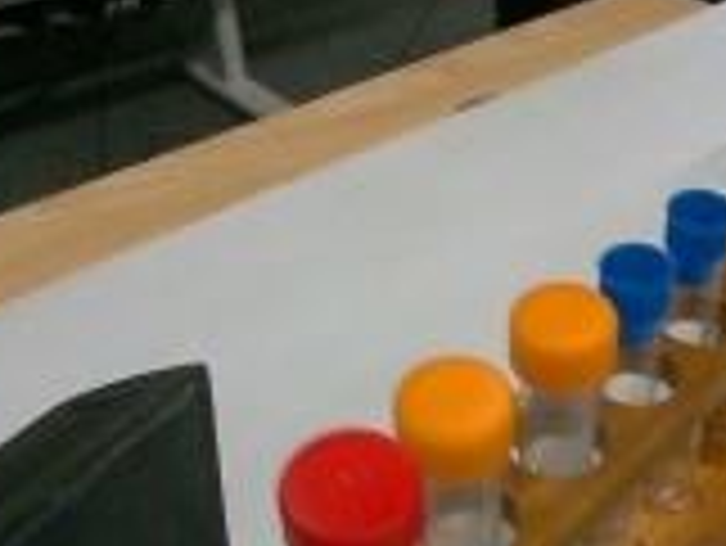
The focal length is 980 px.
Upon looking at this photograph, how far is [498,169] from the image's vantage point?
485mm

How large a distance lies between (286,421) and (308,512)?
0.689 feet

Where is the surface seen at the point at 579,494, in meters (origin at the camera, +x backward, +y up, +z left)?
(-0.198, -0.046, -0.045)

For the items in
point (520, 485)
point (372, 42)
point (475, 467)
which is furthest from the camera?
point (372, 42)

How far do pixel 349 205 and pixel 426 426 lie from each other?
308mm

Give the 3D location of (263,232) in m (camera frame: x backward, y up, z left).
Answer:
(-0.450, 0.017, 0.040)

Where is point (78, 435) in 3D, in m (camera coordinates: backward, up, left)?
(-0.077, -0.012, 0.020)

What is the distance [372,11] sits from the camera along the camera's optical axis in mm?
2332

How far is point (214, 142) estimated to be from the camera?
1.864 ft

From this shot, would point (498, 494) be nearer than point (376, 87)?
Yes

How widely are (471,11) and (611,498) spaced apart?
87.16 inches

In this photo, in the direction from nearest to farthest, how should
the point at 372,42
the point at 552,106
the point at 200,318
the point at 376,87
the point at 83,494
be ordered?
1. the point at 83,494
2. the point at 200,318
3. the point at 552,106
4. the point at 376,87
5. the point at 372,42

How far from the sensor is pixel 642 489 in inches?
11.21

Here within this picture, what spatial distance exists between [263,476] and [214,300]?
10.1cm

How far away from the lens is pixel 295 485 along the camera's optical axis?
0.144m

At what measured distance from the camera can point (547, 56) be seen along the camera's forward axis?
642 mm

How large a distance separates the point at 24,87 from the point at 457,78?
158.5 centimetres

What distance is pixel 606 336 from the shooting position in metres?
0.178

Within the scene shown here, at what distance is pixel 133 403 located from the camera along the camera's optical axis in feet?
0.268

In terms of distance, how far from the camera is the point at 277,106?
74.20 inches

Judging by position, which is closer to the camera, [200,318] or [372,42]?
[200,318]

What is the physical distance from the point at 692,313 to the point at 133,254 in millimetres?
273

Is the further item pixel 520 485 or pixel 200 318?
pixel 200 318
